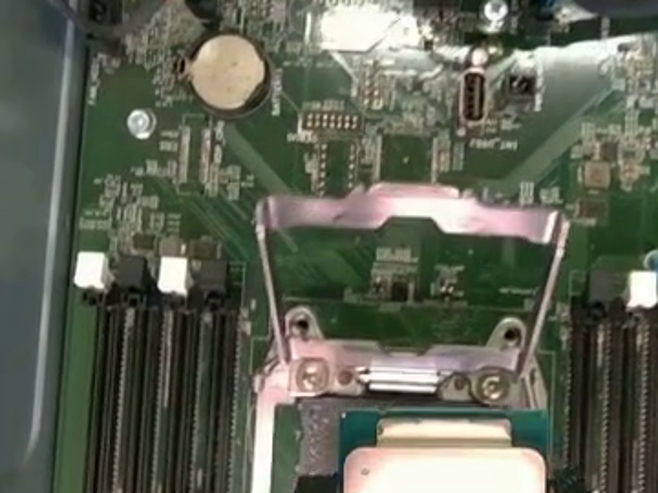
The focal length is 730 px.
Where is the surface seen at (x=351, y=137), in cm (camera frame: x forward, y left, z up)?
(19.5, -0.6, 2.9)

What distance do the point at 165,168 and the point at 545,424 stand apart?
0.12m

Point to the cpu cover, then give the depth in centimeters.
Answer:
[408,205], 13.9 centimeters

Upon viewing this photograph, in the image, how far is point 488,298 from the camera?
0.19 metres

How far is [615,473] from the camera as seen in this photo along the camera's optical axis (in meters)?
0.18

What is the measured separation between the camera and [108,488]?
0.645 feet

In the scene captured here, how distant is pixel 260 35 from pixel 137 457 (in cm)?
11.6

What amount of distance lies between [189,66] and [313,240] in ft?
0.18

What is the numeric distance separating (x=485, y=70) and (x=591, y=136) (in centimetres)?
3.4

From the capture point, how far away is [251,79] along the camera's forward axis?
0.629ft

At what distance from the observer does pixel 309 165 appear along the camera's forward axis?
7.72 inches

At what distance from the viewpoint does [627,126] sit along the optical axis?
0.19m

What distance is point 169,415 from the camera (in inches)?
7.70

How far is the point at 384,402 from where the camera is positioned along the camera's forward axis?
0.19m

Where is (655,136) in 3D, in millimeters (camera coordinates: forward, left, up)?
(187, -88, 30)
